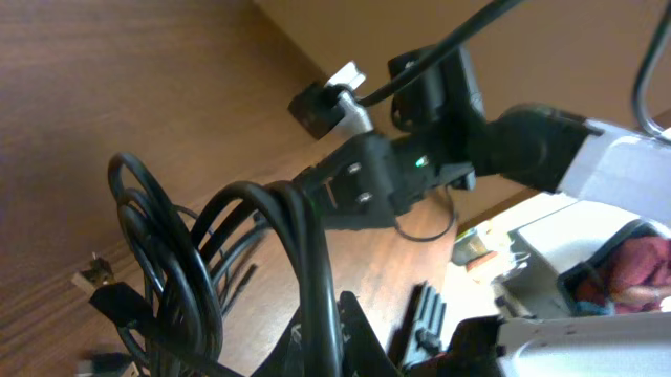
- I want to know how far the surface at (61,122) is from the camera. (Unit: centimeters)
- 38.3 centimeters or so.
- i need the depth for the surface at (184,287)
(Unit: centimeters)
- The camera is 14.1 centimeters from the surface at (184,287).
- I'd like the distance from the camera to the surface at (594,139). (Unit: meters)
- Somewhere near 0.247 meters.
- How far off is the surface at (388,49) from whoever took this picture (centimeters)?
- That's 80.6 centimeters.
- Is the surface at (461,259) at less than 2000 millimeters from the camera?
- No.
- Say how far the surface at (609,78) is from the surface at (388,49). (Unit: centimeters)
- Around 44.6 centimeters, point to point.
